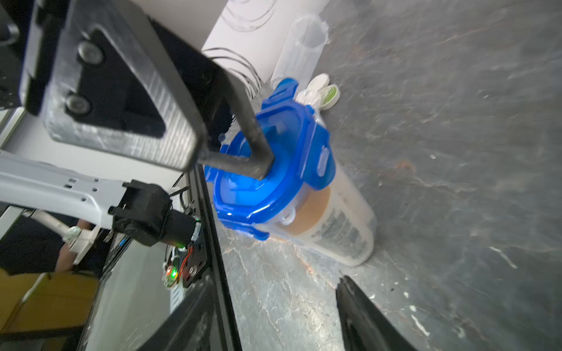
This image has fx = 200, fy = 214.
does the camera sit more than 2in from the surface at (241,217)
yes

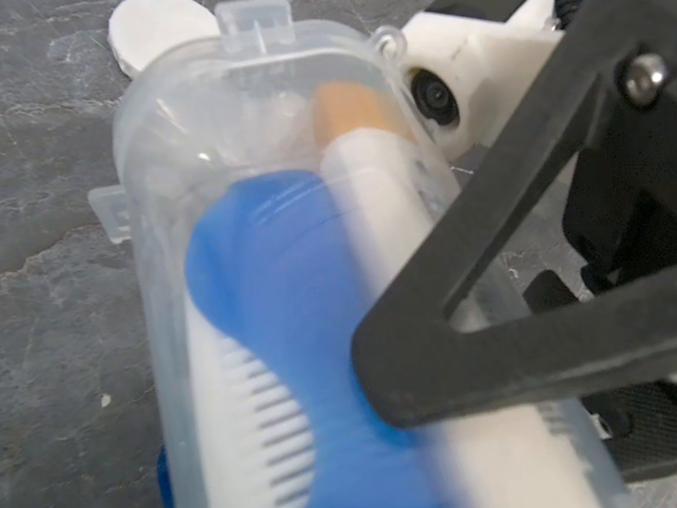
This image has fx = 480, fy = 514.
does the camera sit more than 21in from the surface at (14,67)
no

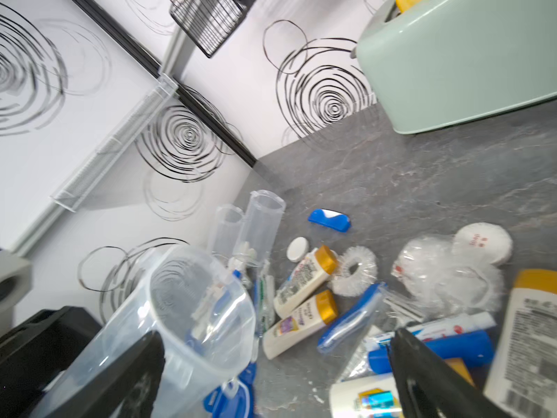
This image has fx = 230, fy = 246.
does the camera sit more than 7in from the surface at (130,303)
no

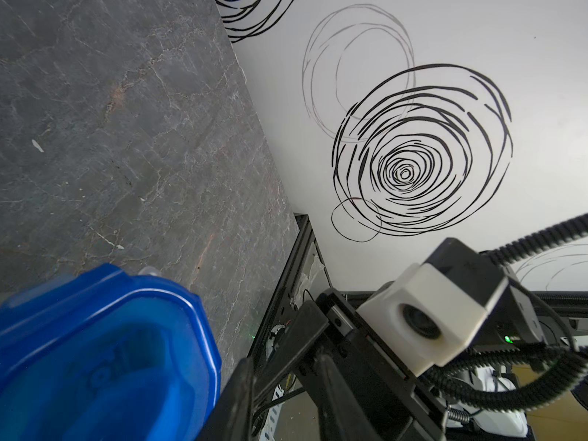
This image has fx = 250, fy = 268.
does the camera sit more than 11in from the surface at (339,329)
no

